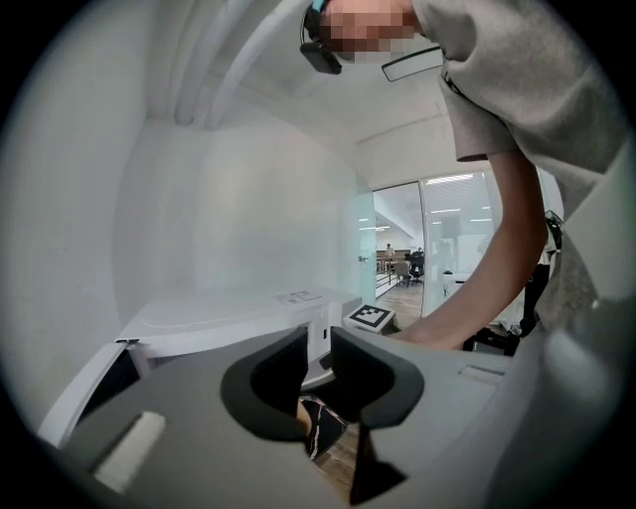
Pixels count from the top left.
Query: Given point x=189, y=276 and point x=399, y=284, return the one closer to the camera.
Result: Point x=189, y=276
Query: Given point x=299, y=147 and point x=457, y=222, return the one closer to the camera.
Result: Point x=299, y=147
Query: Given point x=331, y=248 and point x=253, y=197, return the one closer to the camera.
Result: Point x=253, y=197
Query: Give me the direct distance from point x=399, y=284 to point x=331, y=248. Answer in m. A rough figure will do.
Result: About 2.4 metres
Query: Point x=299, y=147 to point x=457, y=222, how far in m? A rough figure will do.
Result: About 2.4 metres
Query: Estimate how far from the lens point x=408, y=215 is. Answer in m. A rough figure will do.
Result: About 2.6 metres
